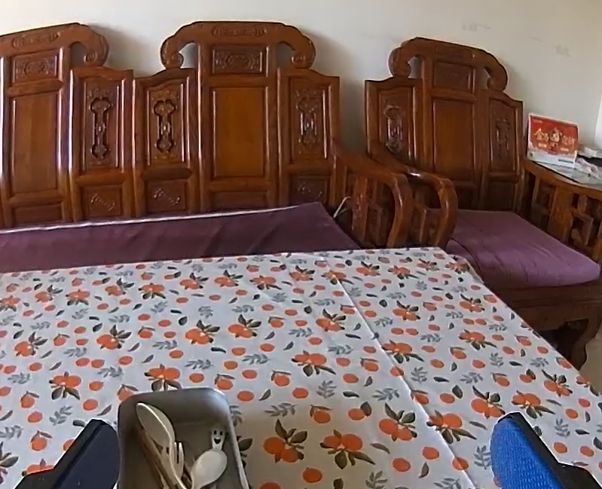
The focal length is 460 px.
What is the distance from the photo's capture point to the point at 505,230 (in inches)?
58.02

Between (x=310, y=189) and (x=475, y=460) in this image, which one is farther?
(x=310, y=189)

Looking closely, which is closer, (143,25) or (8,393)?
(8,393)

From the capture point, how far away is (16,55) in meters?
1.288

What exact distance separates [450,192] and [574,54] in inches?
53.53

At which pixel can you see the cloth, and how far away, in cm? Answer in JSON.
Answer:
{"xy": [383, 367], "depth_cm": 63.6}

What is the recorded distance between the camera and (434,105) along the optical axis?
1663 millimetres

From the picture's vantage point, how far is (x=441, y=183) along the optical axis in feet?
3.751

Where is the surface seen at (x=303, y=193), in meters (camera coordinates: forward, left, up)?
(1.620, -0.008, 0.180)

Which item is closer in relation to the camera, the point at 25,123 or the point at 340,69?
the point at 25,123

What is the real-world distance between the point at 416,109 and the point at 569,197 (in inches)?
25.88

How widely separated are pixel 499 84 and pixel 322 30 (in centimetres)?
74.8

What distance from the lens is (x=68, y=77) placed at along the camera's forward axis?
1.357 m

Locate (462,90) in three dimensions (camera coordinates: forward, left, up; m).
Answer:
(1.676, -0.624, 0.613)

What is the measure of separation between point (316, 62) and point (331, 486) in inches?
57.94

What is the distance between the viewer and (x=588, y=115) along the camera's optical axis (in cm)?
190.7

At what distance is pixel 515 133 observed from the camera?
1757mm

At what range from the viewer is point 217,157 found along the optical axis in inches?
60.16
